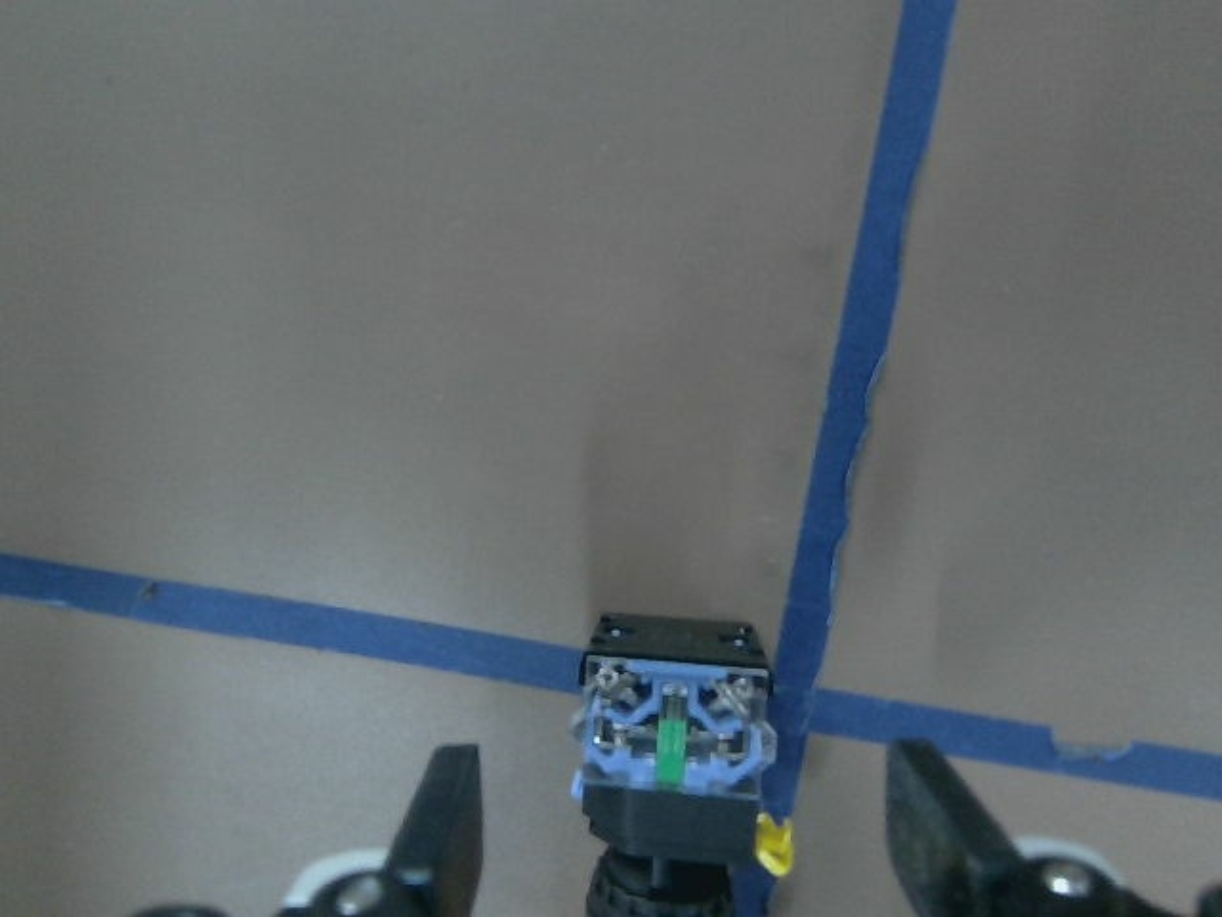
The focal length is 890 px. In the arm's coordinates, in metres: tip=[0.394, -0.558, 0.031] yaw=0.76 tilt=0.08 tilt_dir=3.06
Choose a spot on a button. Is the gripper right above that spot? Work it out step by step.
Button: pixel (673, 738)
Where the gripper would land: (681, 781)
Offset right in the picture ≈ -0.002 m
Offset up in the picture ≈ 0.008 m
Picture right, in the arm's axes = (cos(yaw), sin(yaw)) = (cos(0.76), sin(0.76)) = (0.725, 0.689)
Picture up, in the arm's axes = (-sin(yaw), cos(yaw)) = (-0.689, 0.725)
Move = offset right * picture right + offset up * picture up = -0.002 * (0.725, 0.689) + 0.008 * (-0.689, 0.725) = (-0.007, 0.004) m
Goal = tip + move = (0.394, -0.558) + (-0.007, 0.004) = (0.387, -0.554) m
Distance to move = sqrt((-0.007)^2 + 0.004^2) = 0.008 m
Lined up (within 0.02 m)? 0.008 < 0.02, so yes
